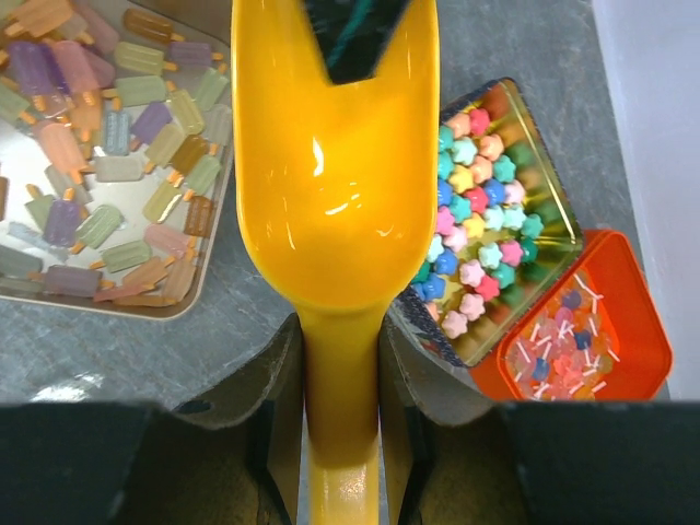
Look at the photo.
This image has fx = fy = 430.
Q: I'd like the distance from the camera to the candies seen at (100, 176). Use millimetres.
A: about 258 millimetres
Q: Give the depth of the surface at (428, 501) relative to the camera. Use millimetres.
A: about 62 millimetres
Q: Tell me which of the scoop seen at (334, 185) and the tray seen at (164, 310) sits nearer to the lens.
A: the scoop
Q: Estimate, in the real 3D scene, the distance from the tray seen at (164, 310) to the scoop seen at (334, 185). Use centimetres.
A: about 17.9 centimetres
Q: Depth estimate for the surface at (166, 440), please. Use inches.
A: about 1.5 inches
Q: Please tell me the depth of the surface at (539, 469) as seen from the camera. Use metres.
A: about 0.032 metres
